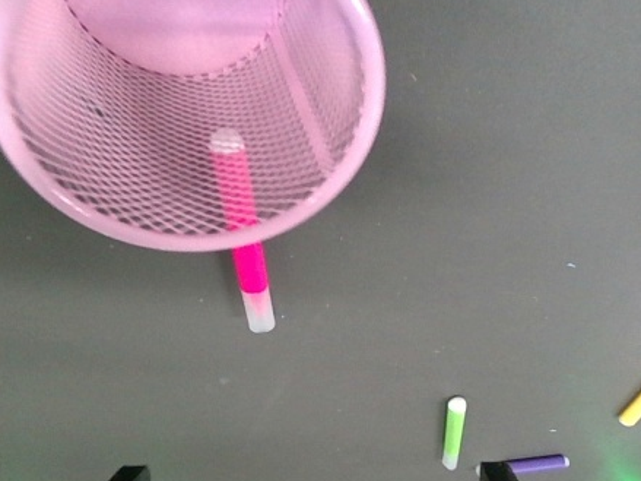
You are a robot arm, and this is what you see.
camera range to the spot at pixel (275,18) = 8.5in
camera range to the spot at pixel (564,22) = 9.9in
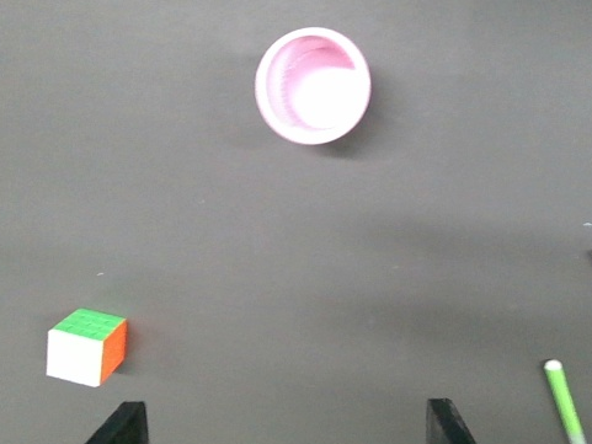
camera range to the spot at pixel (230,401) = 23.2in
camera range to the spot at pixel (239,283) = 21.5in
